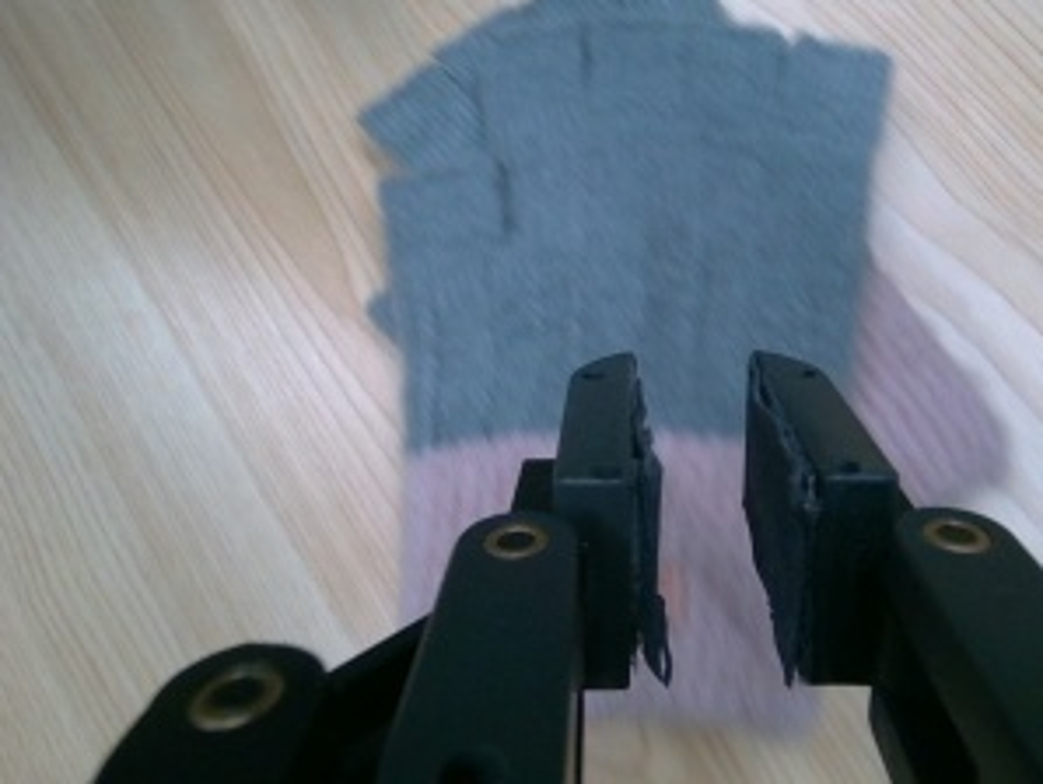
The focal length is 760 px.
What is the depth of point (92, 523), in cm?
17.1
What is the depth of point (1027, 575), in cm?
6.5
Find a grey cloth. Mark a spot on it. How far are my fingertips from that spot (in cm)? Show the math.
Where the fingertips would meet: at (689, 408), depth ≈ 11.2 cm
Grey cloth: at (649, 232), depth ≈ 17.3 cm
Ahead = object depth - fingertip depth = 17.3 - 11.2 = 6.1 cm
Right of the fingertips ≈ -0.4 cm
Down from the fingertips ≈ -3.6 cm
Total distance = √(ahead² + right² + down²) = √(6.1² + (-0.4)² + (-3.6)²) = 7.1 cm
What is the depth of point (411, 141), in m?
0.182
